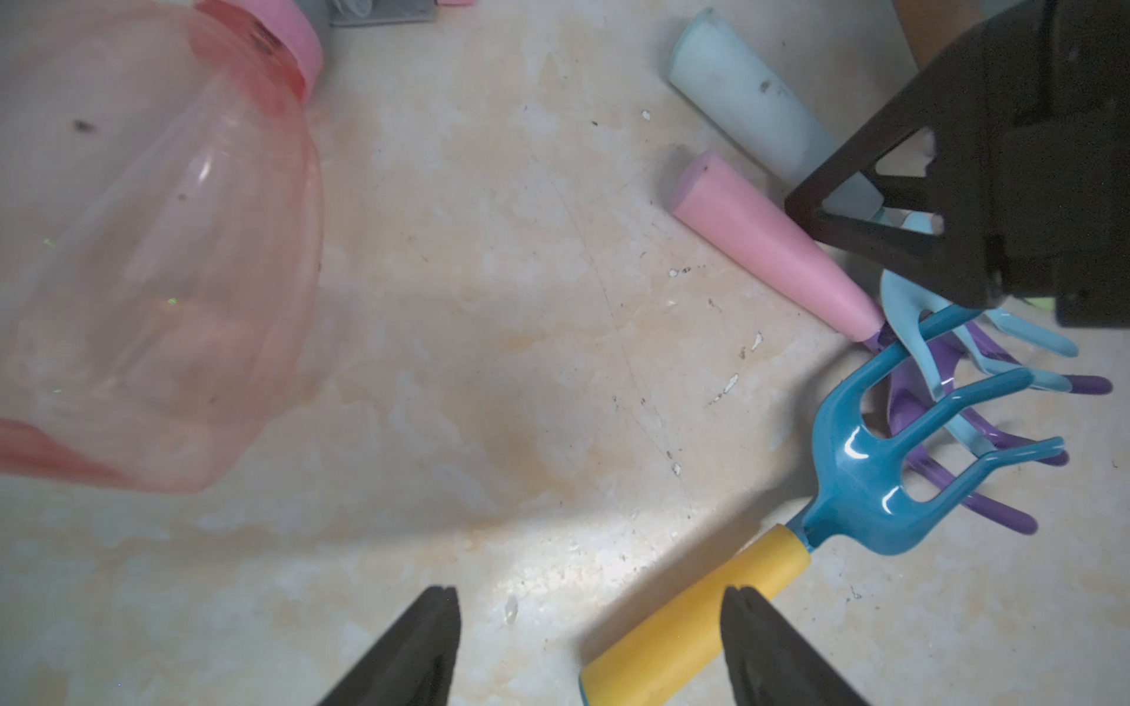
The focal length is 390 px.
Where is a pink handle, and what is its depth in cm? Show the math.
Position in the image: (715, 202)
Edge pixels: (682, 173), (870, 337)
Apparent size = √((870 − 682)² + (337 − 173)²) = 249 px
True size ≈ 10.3 cm
Depth = focal length × true size / apparent size = 390 × 10.3 / 249 = 16.1 cm
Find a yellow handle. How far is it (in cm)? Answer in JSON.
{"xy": [649, 665], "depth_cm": 15.2}
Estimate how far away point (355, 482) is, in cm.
14.7
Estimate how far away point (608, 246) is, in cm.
16.4
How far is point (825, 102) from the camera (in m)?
0.180
